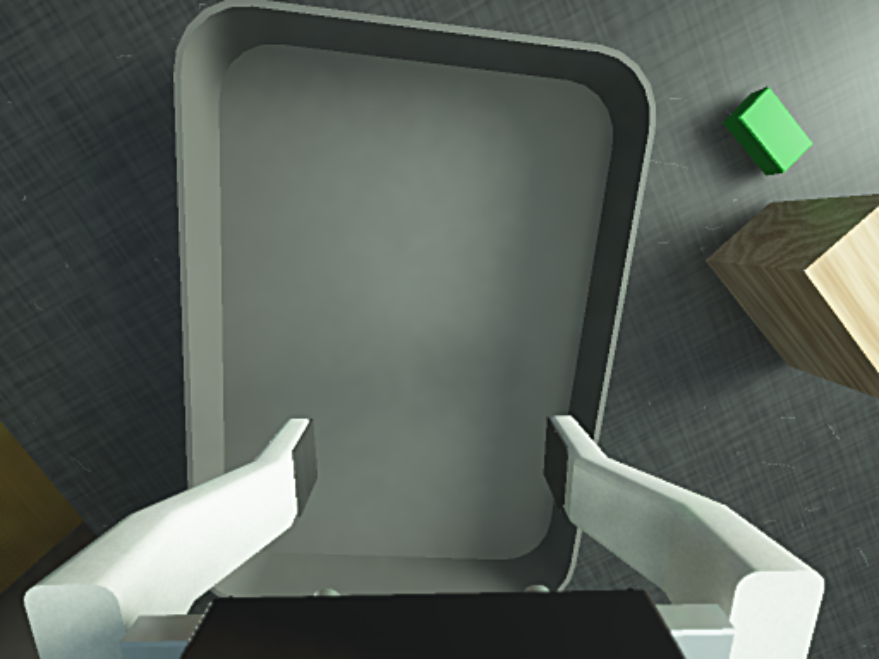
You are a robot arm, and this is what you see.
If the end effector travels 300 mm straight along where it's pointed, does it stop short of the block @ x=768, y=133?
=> no
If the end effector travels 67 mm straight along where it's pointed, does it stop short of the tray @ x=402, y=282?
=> yes
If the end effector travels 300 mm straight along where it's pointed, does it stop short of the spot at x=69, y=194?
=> no
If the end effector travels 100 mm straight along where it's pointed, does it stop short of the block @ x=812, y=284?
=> no
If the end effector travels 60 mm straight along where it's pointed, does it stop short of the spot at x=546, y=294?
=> yes
